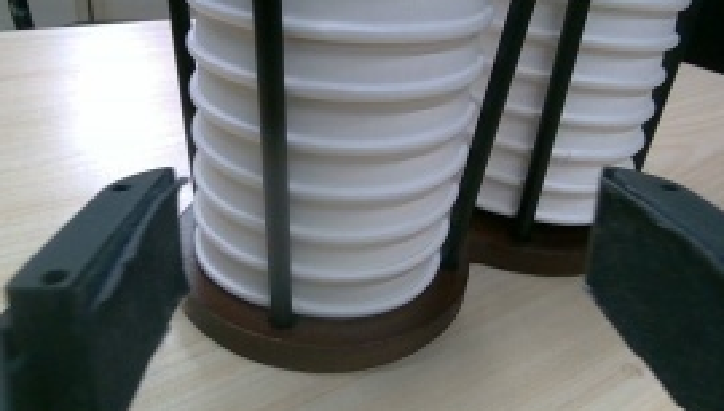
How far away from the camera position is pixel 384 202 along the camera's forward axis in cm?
16.1

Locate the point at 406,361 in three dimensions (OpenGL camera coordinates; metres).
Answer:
(0.013, -0.048, -0.183)

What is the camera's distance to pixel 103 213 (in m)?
0.08

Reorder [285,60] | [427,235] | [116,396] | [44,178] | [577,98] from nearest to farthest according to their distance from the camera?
[116,396] < [285,60] < [427,235] < [577,98] < [44,178]

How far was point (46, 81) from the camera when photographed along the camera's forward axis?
13.48 inches

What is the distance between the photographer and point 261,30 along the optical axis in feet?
0.42

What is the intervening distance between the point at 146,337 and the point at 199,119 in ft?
0.32

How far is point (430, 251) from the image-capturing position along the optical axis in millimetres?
187

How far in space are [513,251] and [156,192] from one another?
16.4cm

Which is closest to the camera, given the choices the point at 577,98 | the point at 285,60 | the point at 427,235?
the point at 285,60

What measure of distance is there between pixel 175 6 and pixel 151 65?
23.1 centimetres

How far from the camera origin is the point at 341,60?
0.14 m

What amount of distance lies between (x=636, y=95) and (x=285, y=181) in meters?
0.14

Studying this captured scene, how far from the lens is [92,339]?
66mm

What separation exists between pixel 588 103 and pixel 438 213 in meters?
0.07

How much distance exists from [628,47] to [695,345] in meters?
0.14

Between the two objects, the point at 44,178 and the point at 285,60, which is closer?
the point at 285,60

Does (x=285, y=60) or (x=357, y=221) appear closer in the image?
(x=285, y=60)

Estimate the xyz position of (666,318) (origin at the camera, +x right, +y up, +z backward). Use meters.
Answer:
(0.043, -0.016, -0.085)

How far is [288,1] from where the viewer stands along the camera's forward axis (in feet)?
0.42

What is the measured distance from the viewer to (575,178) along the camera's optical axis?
0.22 m

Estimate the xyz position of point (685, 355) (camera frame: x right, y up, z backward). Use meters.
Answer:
(0.043, -0.020, -0.082)
